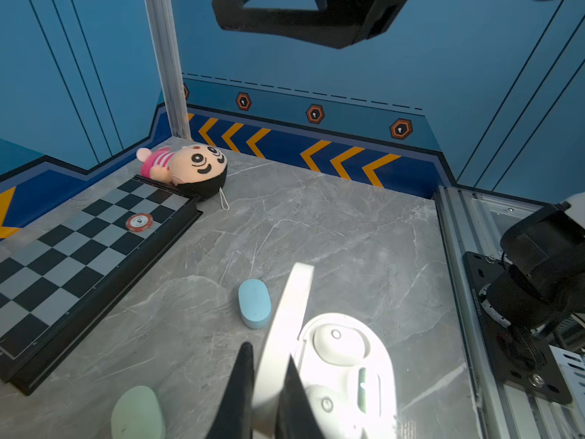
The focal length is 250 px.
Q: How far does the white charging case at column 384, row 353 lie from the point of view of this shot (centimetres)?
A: 11.4 cm
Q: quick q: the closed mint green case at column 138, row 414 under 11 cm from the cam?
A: no
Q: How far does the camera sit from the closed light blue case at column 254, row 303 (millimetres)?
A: 315 mm
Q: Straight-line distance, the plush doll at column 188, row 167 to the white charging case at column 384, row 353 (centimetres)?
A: 41.2 cm
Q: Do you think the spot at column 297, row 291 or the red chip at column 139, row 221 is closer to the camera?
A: the spot at column 297, row 291
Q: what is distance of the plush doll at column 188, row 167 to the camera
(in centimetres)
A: 42.5 cm
